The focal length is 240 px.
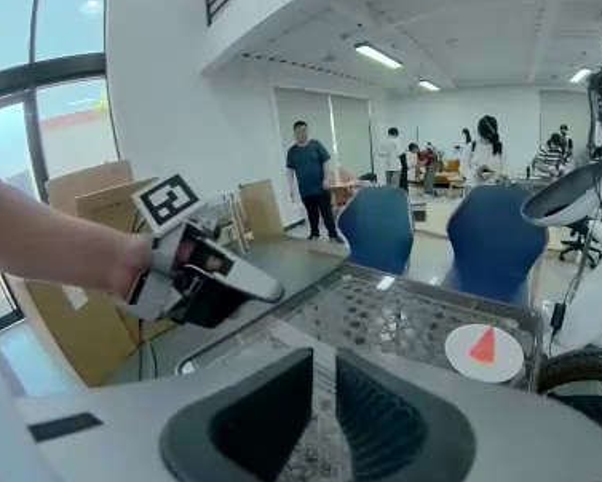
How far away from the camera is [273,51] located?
3.203 m

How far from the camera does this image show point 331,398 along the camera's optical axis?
1.284 ft

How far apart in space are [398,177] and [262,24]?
394.2cm

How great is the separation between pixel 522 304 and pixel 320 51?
426.1cm

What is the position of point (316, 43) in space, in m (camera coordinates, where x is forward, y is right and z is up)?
(2.991, 0.167, 2.942)

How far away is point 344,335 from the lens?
21.25 inches

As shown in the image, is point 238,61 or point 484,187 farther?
point 238,61

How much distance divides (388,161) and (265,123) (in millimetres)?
2656

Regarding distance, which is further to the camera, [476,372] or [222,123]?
[222,123]

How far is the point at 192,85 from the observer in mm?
2840

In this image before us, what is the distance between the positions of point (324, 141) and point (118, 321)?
4.680 metres

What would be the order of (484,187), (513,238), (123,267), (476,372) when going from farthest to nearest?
(484,187)
(513,238)
(476,372)
(123,267)

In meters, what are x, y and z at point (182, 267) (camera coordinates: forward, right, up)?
(0.236, -0.120, -0.027)

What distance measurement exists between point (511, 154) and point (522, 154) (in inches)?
10.63

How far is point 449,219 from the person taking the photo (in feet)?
3.265

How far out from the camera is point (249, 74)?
337.5 cm

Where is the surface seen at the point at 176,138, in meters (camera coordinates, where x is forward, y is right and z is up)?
(2.887, -1.653, 1.328)

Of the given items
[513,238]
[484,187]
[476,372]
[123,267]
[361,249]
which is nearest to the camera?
[123,267]

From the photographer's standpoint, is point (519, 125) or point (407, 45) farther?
point (519, 125)

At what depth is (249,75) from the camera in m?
3.379

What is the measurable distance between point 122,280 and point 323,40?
3987mm

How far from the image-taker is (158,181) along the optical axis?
251 millimetres

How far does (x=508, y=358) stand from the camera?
1.070 feet
